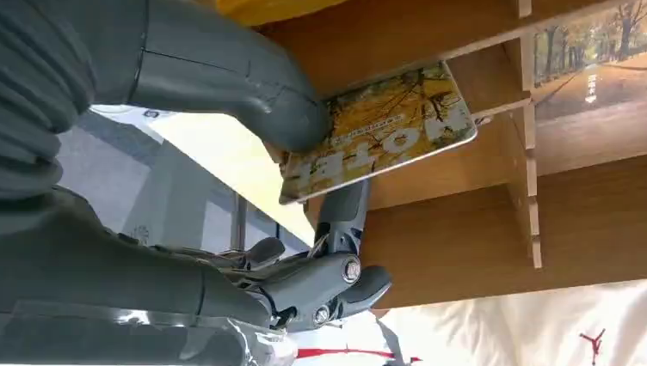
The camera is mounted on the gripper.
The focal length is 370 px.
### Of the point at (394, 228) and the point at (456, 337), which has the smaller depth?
The point at (394, 228) is the nearer one.

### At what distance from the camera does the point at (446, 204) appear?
It's about 0.234 m away.

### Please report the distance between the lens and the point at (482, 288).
I'd say 0.206 m.

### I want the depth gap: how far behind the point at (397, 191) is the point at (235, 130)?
That's about 0.058 m.

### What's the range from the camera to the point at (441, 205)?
That's 0.235 m.

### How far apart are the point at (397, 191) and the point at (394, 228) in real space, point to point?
That's roughly 0.024 m.

